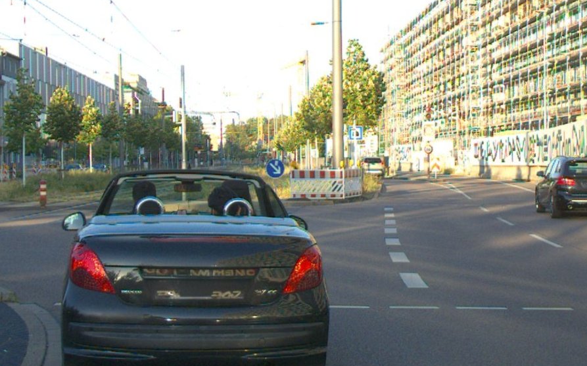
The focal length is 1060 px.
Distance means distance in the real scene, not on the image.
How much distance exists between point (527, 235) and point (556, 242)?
5.54 ft

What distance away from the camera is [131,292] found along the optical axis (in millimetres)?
6162

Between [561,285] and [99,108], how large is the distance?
61204mm

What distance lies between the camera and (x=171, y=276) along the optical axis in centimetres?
616

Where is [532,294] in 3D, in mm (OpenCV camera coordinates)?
(2745, 1213, 12153)

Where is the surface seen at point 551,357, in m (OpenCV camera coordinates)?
(2.00, 1.30, 8.27)

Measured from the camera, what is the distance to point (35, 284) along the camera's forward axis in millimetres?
13007

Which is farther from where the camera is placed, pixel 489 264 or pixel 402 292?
pixel 489 264

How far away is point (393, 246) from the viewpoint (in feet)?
60.9

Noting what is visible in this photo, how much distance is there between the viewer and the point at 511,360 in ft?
26.7

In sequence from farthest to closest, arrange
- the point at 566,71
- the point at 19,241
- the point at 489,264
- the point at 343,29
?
the point at 566,71
the point at 343,29
the point at 19,241
the point at 489,264

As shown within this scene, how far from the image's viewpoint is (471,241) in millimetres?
19772

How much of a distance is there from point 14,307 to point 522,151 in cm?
6116

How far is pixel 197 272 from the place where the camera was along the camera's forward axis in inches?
242

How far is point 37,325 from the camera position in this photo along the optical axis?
956cm

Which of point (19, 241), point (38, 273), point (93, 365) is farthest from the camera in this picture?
point (19, 241)

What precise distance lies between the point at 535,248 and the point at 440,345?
964 cm

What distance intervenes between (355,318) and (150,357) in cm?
442

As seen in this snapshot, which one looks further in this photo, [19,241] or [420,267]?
[19,241]

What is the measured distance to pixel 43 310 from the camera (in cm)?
1062

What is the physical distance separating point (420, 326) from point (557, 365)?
1.92m

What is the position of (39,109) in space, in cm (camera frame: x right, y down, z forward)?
(-1234, -338, 5166)

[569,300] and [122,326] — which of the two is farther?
[569,300]
